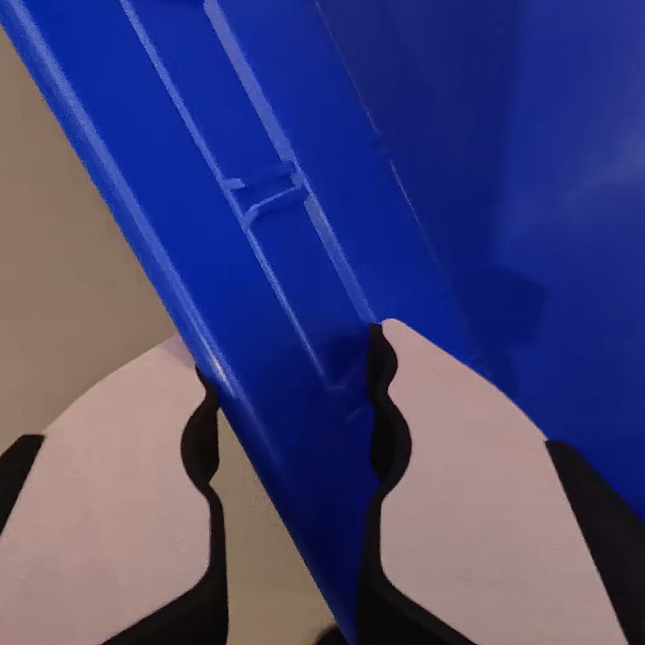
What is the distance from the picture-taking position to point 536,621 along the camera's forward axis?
0.218 ft

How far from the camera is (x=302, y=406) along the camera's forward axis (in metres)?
0.123

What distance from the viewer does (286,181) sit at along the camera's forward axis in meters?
0.139

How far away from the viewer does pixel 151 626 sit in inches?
2.51

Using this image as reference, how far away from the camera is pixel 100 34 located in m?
0.110

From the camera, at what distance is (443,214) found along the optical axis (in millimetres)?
180

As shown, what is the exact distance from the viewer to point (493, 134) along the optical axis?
16.9 cm

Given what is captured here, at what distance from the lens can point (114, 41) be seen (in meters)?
0.112
